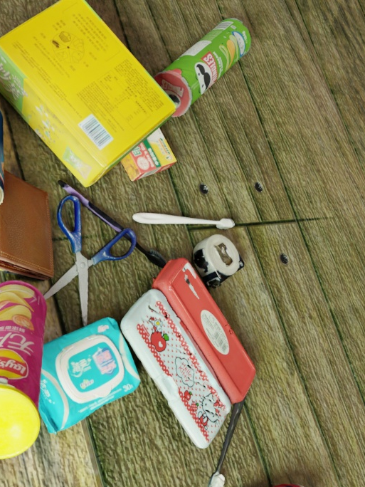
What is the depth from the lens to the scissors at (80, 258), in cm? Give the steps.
Opposite edges: (134, 234), (81, 319)
Physical size parallel to the image plane: about 12.6 cm
Size in pixels = sqrt((134 - 81)^2 + (319 - 234)^2) = 100 px
Focal length: about 650 px
Depth = focal length * physical size / size in pixels = 650 * 12.6 / 100 = 81.9 cm
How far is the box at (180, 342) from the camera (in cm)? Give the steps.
Opposite edges: (179, 258), (205, 448)
Physical size parallel to the image plane: about 24.0 cm
Size in pixels = sqrt((205 - 179)^2 + (448 - 258)^2) = 192 px
Depth = focal length * physical size / size in pixels = 650 * 24.0 / 192 = 81.2 cm
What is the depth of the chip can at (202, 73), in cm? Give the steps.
Opposite edges: (168, 95), (248, 30)
Physical size parallel to the image plane: about 16.4 cm
Size in pixels = sqrt((248 - 168)^2 + (95 - 30)^2) = 103 px
Depth = focal length * physical size / size in pixels = 650 * 16.4 / 103 = 103.5 cm
